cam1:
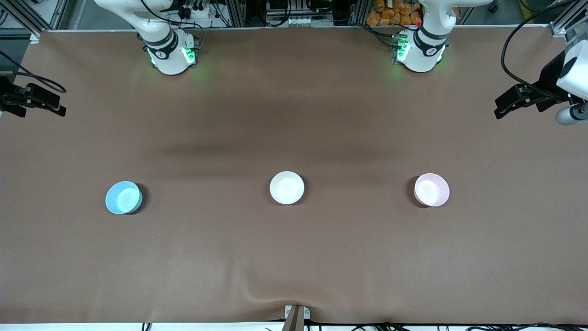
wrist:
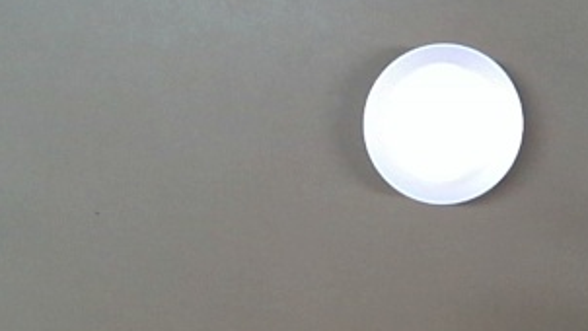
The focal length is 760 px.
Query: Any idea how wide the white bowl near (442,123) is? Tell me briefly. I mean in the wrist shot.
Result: Close to 0.125 m.
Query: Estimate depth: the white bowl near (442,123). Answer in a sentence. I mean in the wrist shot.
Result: It's about 0.601 m away.
